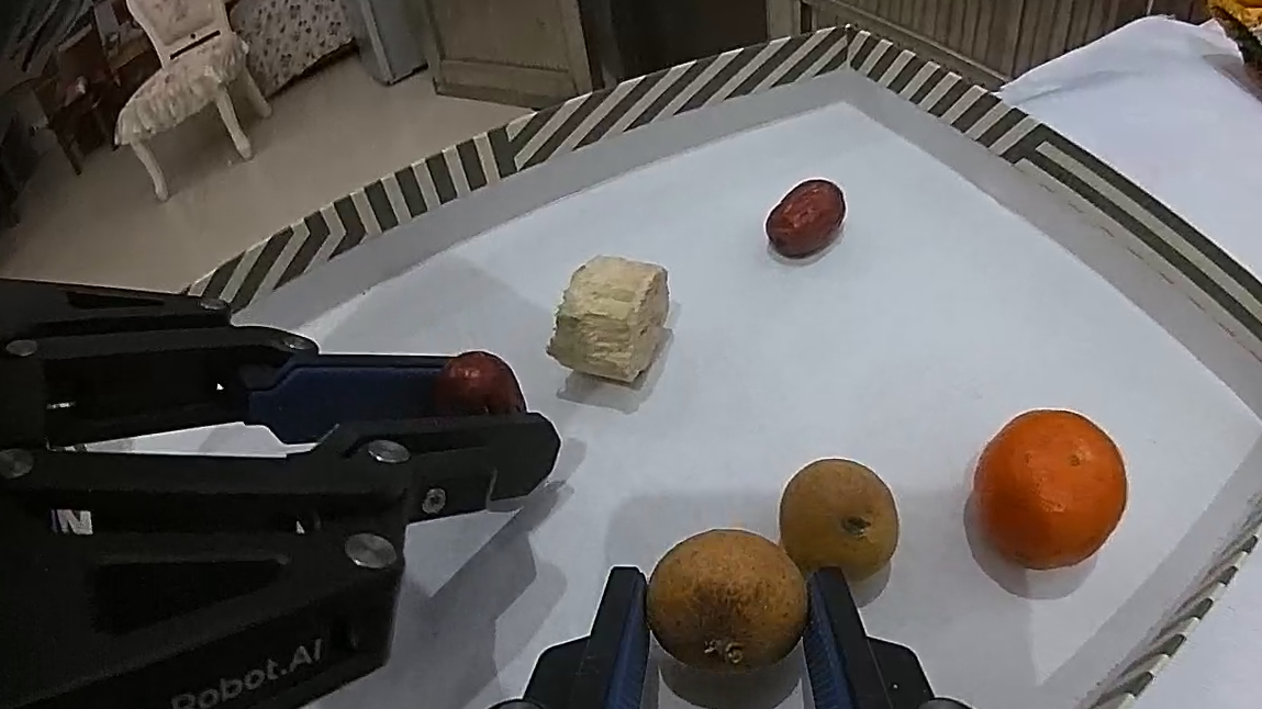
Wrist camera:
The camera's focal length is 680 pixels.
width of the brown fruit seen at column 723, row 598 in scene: 0.027 m.
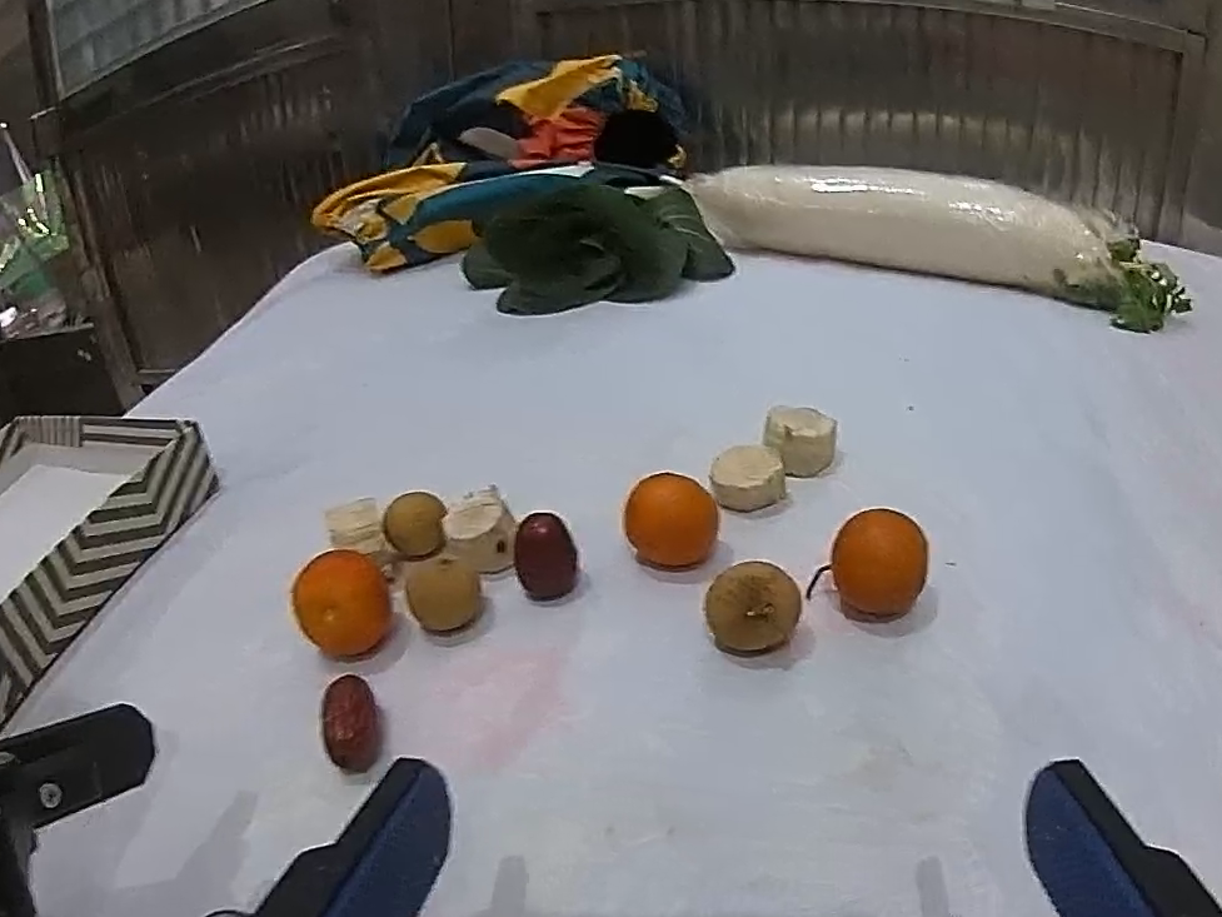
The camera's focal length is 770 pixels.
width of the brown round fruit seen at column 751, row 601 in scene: 0.028 m.
